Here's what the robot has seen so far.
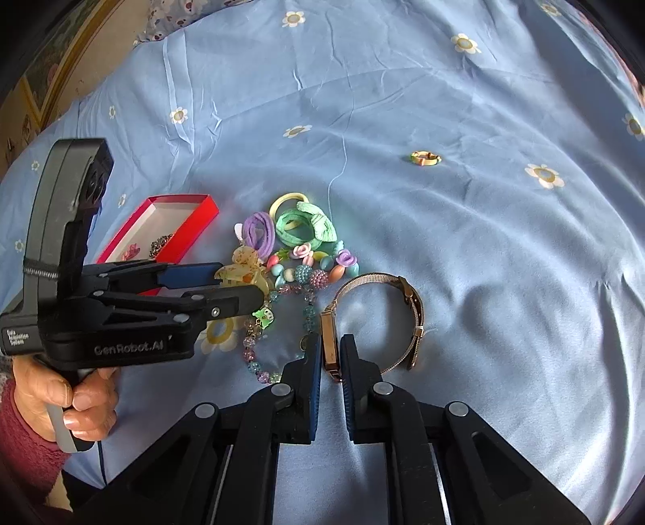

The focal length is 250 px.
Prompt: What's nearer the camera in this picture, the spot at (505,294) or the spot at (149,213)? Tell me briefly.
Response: The spot at (505,294) is closer to the camera.

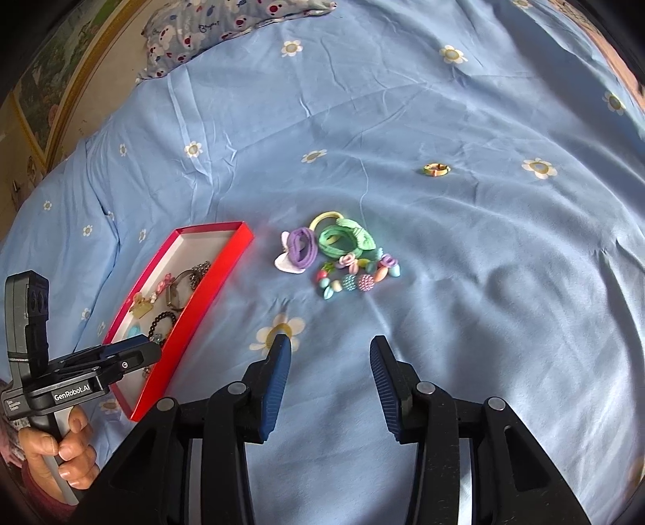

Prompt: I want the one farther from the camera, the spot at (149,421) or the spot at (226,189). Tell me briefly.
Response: the spot at (226,189)

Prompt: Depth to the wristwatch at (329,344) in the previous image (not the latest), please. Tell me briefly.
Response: 11.6 centimeters, roughly.

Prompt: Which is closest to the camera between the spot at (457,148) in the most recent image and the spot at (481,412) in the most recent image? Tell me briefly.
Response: The spot at (481,412) in the most recent image sits closer.

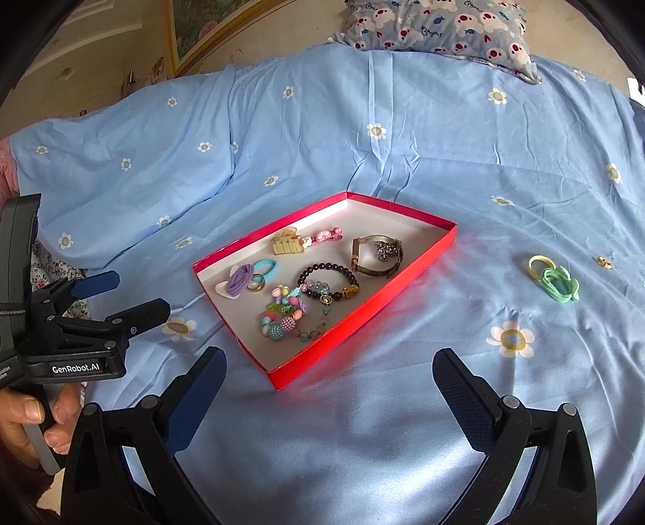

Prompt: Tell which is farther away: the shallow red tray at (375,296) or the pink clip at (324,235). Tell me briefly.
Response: I think the pink clip.

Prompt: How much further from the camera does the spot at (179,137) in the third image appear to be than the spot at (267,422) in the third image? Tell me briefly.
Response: It's 53.2 centimeters deeper.

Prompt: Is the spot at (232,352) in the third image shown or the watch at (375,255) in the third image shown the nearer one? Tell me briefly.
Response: The spot at (232,352) in the third image shown is closest.

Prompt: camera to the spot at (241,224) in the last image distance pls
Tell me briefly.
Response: Close to 47.5 centimeters.

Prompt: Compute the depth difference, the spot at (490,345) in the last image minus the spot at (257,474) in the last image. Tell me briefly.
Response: About 5.4 centimeters.

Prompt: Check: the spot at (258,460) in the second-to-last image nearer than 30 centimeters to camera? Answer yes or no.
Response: Yes

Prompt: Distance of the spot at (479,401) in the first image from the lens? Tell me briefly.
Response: Close to 8.9 centimeters.

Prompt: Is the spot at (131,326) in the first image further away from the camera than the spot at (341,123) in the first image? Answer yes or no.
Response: No

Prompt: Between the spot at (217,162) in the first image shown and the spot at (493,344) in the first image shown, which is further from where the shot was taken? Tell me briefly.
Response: The more distant is the spot at (217,162) in the first image shown.

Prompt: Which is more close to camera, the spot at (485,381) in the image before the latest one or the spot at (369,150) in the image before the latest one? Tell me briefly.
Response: It's the spot at (485,381) in the image before the latest one.

